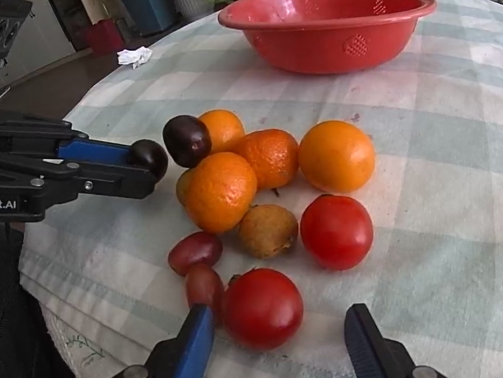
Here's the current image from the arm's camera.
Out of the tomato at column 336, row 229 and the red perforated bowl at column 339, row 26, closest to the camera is the tomato.
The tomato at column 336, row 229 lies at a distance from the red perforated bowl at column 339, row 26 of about 0.14 m.
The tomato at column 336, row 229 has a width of 0.03 m.
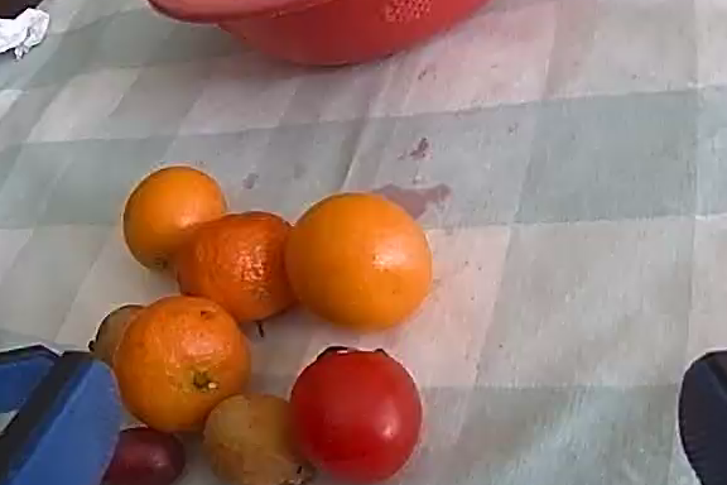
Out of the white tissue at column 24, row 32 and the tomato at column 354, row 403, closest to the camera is the tomato.
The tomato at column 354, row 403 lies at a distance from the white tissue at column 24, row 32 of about 0.40 m.
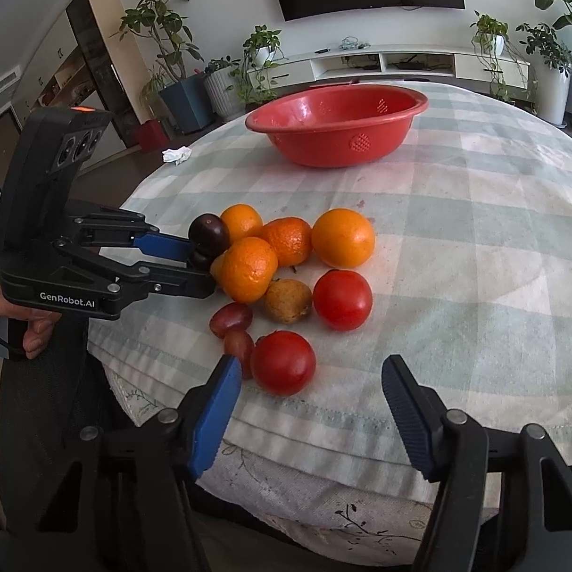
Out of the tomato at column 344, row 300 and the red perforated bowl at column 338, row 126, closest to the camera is the tomato.
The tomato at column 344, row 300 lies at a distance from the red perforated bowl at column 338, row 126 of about 0.14 m.
